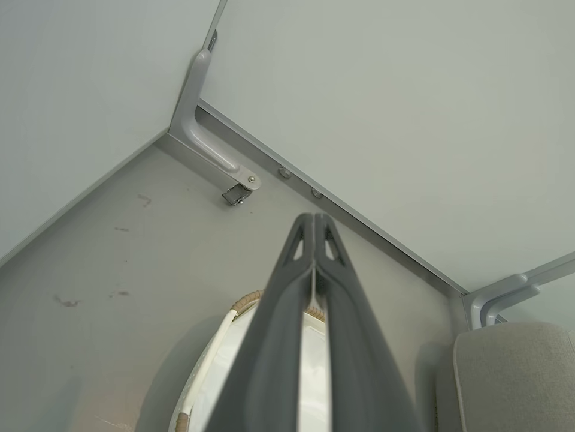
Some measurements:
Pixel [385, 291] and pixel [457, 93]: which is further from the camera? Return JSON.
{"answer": "pixel [385, 291]"}
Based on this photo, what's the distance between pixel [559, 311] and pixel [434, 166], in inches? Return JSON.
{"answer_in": 25.5}
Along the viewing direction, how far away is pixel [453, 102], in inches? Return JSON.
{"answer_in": 20.1}
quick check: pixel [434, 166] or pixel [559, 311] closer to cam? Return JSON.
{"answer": "pixel [434, 166]"}
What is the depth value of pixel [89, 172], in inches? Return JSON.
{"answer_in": 15.9}
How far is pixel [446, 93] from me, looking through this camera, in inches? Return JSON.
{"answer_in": 19.9}
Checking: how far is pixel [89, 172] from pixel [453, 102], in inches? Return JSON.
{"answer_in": 23.8}
